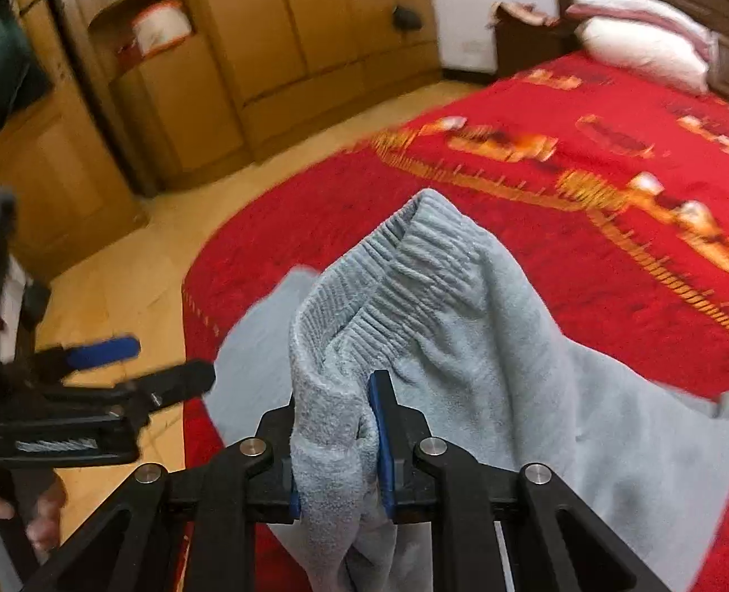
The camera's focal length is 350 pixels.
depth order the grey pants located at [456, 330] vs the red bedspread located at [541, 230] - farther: the red bedspread
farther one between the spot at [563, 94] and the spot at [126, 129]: the spot at [126, 129]
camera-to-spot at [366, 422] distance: 8.8 cm
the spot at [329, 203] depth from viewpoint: 34.8 cm
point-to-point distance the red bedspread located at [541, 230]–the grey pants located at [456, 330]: 19.7 cm
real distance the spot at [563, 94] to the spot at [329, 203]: 62.6 cm
